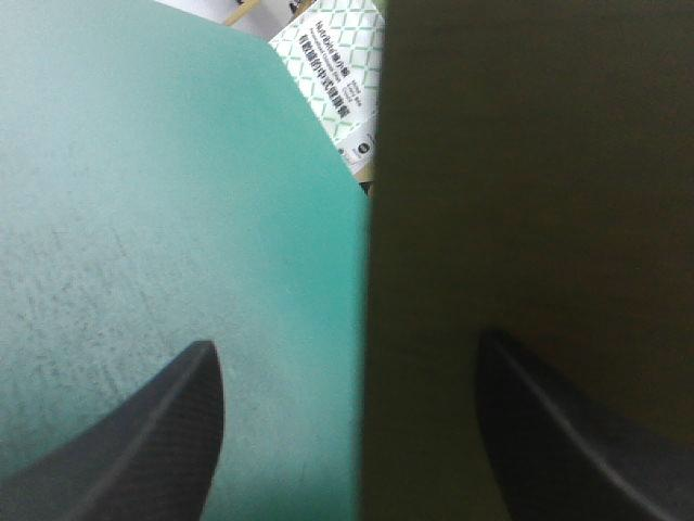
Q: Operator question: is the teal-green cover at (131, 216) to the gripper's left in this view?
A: Yes.
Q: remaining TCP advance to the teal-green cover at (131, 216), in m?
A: 0.310 m.
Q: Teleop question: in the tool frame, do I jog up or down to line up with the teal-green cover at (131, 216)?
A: Down.
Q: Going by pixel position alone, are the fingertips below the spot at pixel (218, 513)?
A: No.
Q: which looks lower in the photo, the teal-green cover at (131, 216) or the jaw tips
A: The jaw tips.
